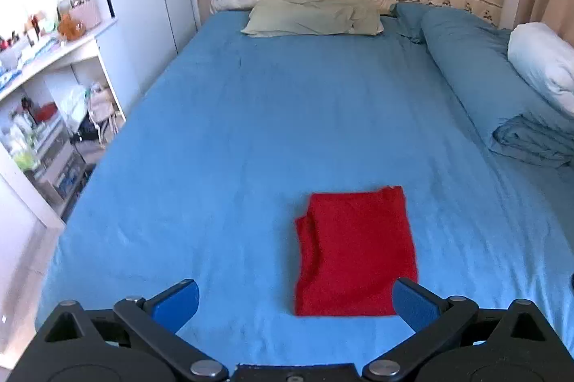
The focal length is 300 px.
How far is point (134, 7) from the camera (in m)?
0.949
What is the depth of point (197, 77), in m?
0.989
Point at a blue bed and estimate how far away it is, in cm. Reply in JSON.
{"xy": [227, 158], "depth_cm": 74.1}
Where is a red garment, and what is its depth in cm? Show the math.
Pixel: (354, 251)
Edges: (299, 251), (415, 251)
Span in the image = 415 − 299 = 116 px
Real span ≈ 22.7 cm
Distance from the camera = focal length × real span ÷ span in the image = 300 × 22.7 ÷ 116 = 58.7 cm
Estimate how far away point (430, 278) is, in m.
0.539
